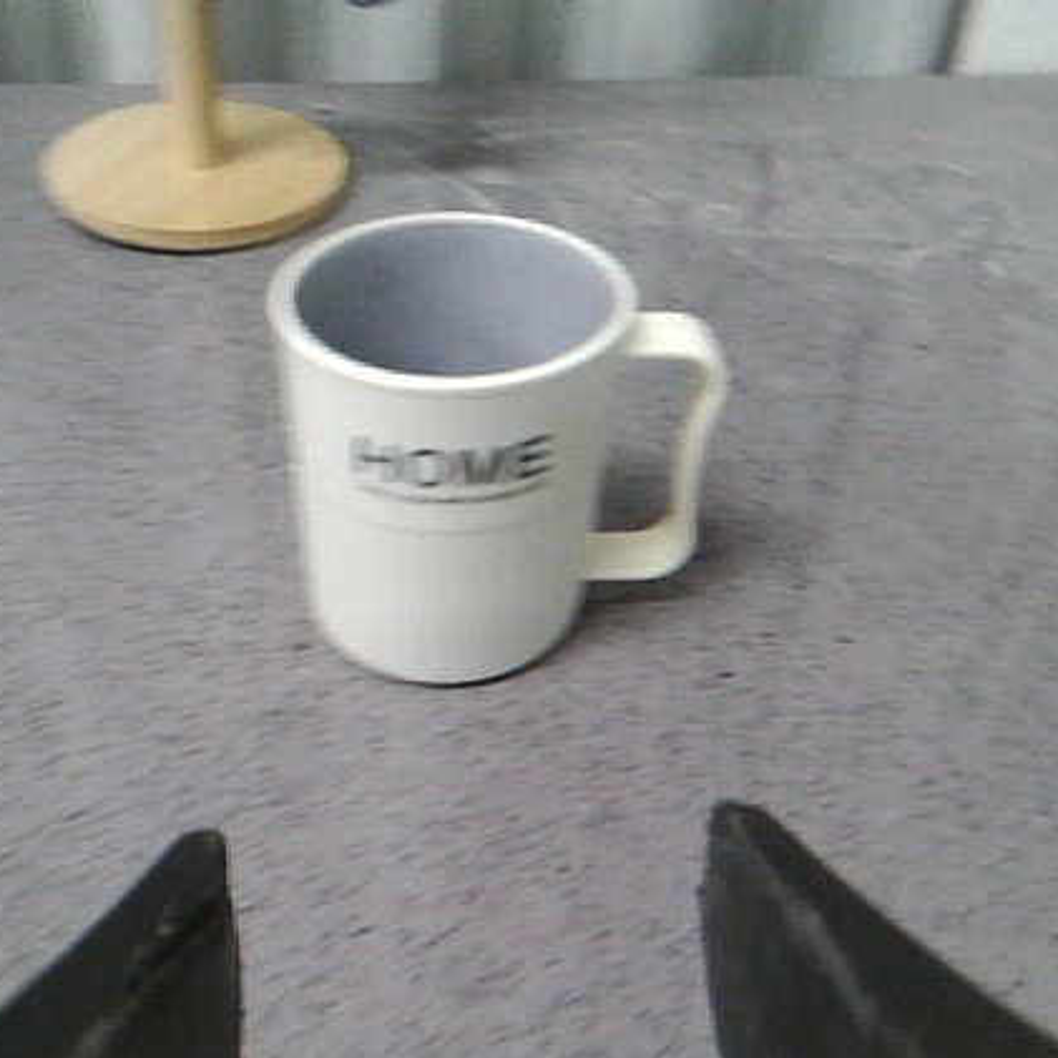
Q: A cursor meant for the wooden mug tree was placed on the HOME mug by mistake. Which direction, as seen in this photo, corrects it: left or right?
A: left
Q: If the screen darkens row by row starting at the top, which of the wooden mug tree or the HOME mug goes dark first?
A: the wooden mug tree
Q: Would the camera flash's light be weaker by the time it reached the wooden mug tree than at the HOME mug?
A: yes
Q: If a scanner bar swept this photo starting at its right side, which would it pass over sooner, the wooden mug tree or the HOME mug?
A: the HOME mug
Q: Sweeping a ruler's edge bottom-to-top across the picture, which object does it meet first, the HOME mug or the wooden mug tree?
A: the HOME mug
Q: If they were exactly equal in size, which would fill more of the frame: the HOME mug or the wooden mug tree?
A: the HOME mug
